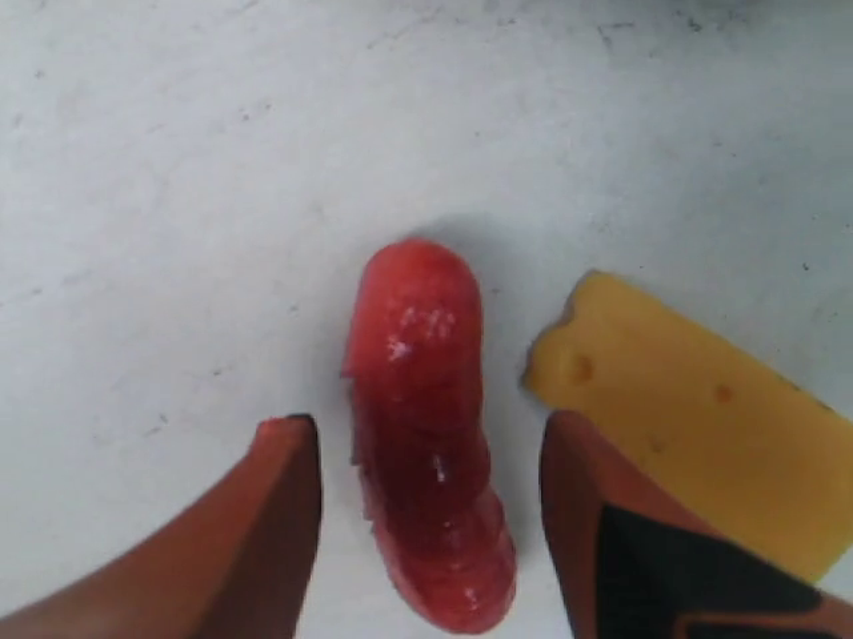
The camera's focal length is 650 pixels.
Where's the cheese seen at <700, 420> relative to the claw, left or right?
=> Going by the photo, right.
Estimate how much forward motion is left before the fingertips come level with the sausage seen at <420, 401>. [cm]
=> That'd be 0.8 cm.
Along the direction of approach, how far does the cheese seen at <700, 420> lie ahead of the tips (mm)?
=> Roughly 13 mm ahead of the tips.
